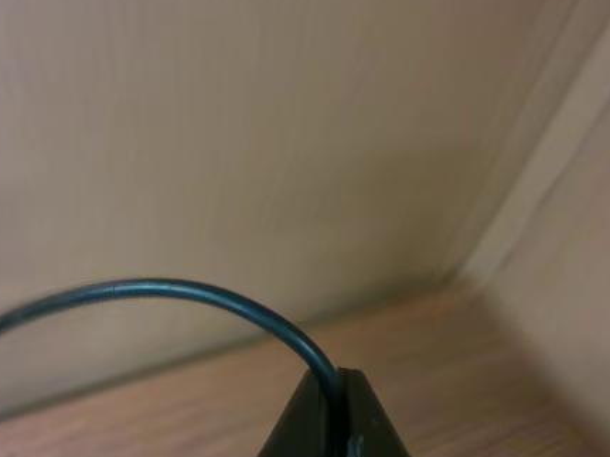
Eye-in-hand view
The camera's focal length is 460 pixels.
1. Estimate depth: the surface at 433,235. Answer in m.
Close to 0.389 m.
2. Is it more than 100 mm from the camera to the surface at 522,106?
Yes.
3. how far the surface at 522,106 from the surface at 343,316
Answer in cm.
21.6 cm
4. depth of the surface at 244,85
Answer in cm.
Depth: 22.3 cm.
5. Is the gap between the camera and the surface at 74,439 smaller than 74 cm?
Yes.
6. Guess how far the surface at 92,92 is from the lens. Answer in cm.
19.8 cm, roughly.
